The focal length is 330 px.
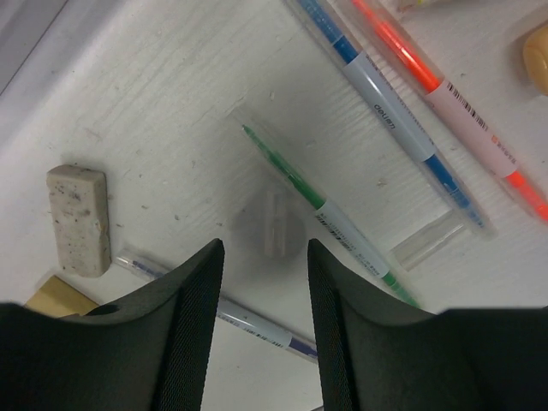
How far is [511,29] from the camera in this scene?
11.4 centimetres

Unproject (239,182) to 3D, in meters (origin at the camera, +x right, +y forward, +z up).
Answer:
(-0.017, 0.146, 0.011)

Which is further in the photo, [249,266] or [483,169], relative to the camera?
[249,266]

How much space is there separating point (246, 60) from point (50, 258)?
0.14m

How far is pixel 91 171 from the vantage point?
14.4cm

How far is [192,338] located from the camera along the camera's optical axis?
0.10m

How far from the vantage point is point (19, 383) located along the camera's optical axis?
3.6 centimetres

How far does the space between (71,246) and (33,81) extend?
0.07 meters

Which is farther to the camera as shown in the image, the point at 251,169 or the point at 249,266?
the point at 249,266

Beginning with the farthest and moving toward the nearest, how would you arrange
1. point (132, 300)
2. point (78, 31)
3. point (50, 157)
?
point (50, 157) → point (78, 31) → point (132, 300)

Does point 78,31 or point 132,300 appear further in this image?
point 78,31

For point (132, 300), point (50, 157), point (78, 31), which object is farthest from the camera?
point (50, 157)

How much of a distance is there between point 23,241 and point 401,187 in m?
0.18

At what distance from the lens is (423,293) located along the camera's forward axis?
17.1 cm

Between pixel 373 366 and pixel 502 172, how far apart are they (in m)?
0.11

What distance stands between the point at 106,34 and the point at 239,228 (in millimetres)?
93

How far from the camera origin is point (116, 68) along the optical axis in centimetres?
12.6

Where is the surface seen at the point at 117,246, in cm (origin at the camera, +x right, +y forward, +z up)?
(-8.1, 16.6, -1.9)

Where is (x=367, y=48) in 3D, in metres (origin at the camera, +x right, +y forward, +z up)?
(0.032, 0.119, 0.057)

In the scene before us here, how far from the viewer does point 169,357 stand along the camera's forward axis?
0.08 meters

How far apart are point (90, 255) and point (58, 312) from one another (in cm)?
4.5

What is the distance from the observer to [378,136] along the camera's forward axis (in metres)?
0.13

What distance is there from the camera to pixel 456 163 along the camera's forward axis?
0.452 ft
